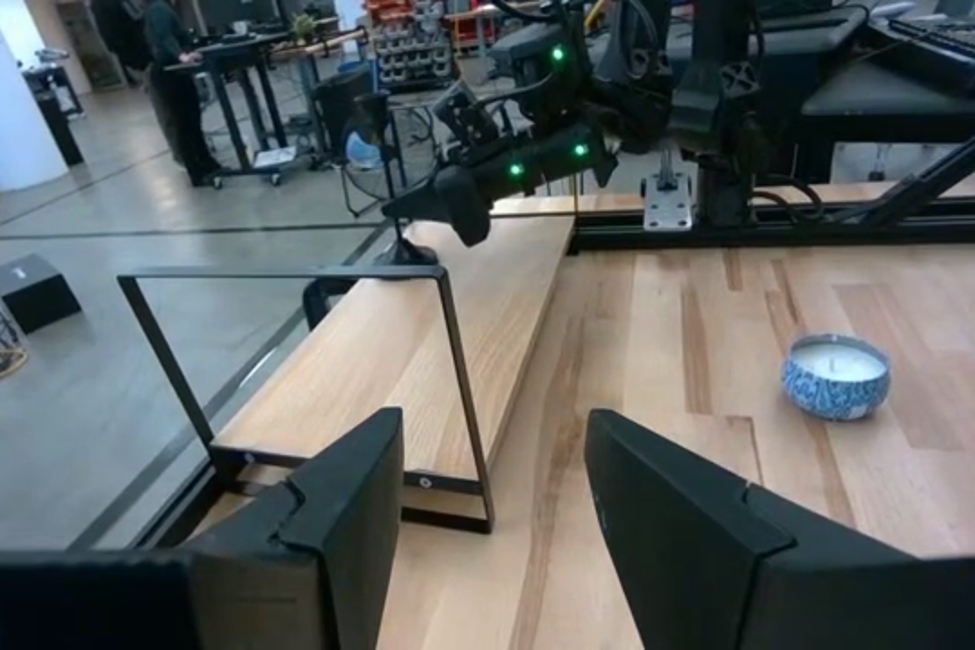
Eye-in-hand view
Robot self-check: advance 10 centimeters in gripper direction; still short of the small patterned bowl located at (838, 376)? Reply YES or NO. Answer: YES
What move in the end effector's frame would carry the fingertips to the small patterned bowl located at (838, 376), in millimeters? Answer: right: 253 / down: 106 / forward: 259
